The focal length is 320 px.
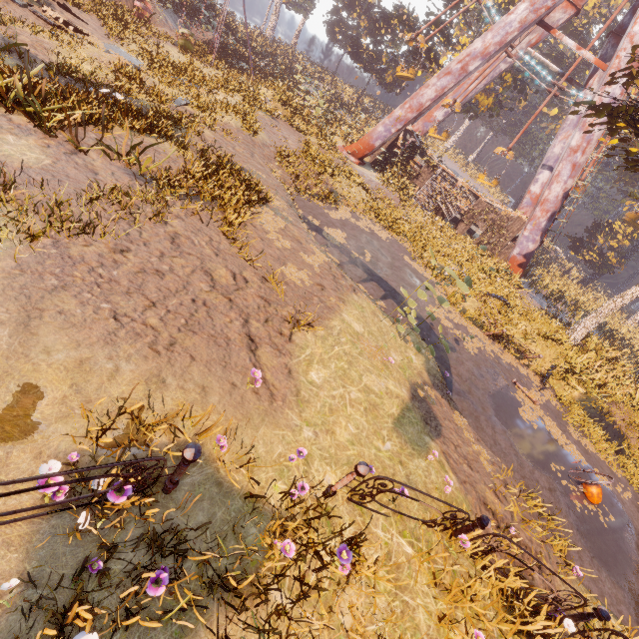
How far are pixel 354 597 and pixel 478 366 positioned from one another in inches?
372

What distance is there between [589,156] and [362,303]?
21.6 meters

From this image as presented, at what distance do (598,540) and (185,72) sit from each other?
2311 centimetres

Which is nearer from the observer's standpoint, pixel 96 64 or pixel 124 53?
pixel 96 64

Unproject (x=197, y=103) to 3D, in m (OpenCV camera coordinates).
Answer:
(-4.90, -8.66, 12.80)

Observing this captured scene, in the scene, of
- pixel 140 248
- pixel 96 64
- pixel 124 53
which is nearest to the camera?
pixel 140 248

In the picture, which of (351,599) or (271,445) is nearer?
(351,599)

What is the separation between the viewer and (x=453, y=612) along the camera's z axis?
3.73 meters

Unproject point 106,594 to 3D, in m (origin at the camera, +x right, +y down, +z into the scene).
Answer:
(-1.79, 2.32, 2.69)

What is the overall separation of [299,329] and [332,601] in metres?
4.12

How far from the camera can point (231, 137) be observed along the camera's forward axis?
12.6 metres

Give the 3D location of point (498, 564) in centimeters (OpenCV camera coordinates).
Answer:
(269, 368, 479)

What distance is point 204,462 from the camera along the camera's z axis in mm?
3822

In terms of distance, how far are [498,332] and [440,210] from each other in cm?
1616

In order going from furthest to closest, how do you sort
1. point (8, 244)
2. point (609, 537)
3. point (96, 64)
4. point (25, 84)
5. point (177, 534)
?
point (96, 64) > point (609, 537) > point (25, 84) > point (8, 244) > point (177, 534)

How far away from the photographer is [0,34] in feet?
27.6

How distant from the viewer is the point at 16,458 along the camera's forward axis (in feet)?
9.75

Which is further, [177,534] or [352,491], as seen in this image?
[352,491]

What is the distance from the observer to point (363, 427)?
552 centimetres

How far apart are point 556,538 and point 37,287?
10814 millimetres

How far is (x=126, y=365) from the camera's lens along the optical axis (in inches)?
163

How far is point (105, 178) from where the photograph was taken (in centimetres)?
654

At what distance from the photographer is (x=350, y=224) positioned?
14.9 metres
